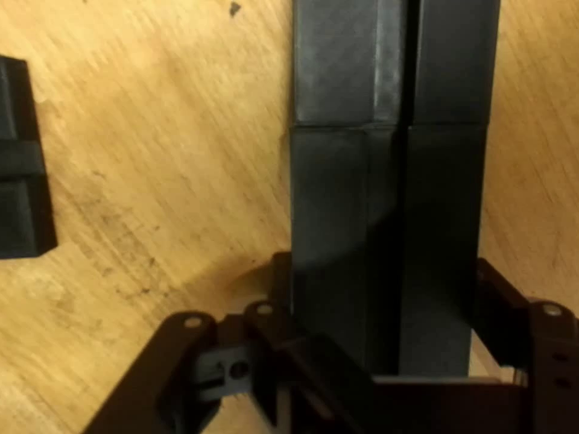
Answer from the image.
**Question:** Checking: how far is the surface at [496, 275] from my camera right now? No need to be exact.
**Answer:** 14cm

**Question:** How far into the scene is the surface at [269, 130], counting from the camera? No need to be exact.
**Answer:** 15cm

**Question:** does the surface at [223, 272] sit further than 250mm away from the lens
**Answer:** no

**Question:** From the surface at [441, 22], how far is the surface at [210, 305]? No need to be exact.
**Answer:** 13cm

